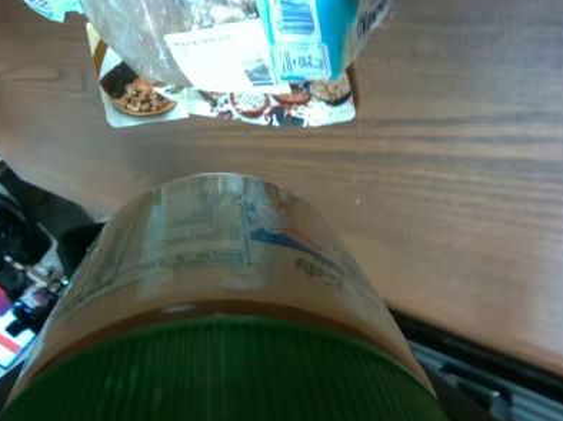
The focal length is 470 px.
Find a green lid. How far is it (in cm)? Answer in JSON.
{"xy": [220, 390], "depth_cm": 5.5}
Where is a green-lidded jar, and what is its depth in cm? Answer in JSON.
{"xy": [220, 358], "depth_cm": 5.8}
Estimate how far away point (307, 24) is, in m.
0.136
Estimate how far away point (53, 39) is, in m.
0.365
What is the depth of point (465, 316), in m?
0.300
